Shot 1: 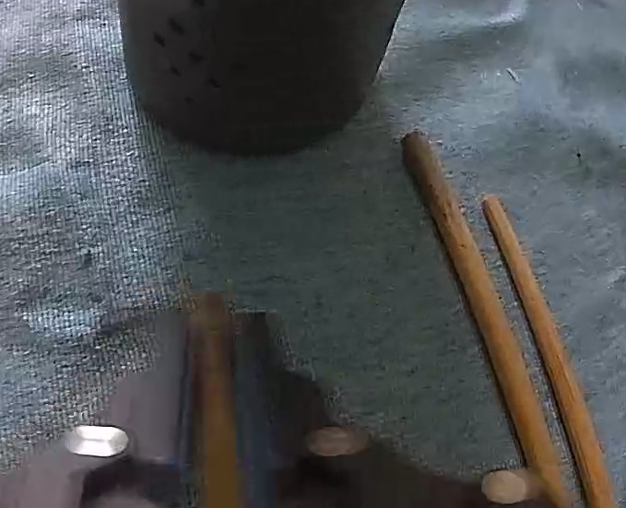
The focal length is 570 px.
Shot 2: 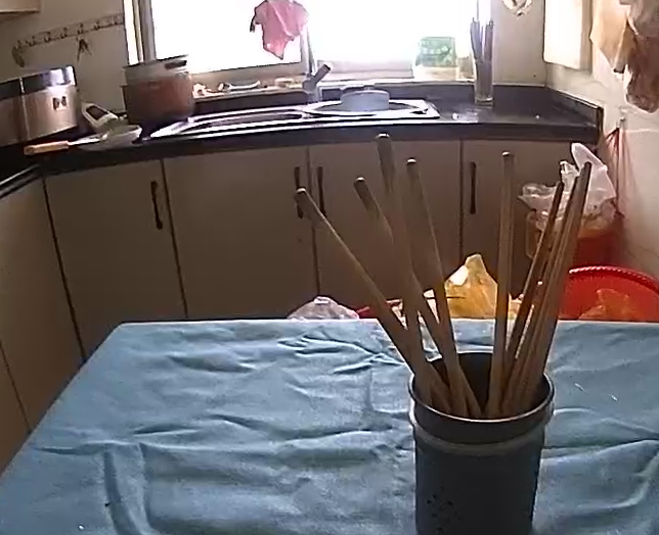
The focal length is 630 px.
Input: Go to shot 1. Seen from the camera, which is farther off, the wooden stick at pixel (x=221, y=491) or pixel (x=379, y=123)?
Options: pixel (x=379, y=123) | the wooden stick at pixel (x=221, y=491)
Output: pixel (x=379, y=123)
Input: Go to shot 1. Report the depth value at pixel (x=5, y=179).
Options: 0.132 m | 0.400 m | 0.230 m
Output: 0.132 m
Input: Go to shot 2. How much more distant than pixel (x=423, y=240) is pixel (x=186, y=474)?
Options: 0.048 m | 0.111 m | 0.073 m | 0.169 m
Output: 0.073 m
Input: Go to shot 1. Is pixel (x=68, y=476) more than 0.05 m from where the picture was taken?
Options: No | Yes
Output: Yes
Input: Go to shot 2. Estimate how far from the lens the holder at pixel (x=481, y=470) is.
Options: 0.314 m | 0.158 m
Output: 0.314 m
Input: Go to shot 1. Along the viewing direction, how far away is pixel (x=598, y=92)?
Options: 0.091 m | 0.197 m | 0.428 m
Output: 0.197 m
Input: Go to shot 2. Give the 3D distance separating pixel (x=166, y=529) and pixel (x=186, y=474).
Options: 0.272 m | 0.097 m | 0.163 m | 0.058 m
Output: 0.058 m
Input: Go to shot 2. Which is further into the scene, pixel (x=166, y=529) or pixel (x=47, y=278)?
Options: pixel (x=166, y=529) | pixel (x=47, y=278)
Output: pixel (x=47, y=278)
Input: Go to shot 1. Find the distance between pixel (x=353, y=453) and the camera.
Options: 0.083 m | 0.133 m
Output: 0.083 m
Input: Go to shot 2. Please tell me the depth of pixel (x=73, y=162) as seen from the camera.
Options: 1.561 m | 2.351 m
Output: 1.561 m
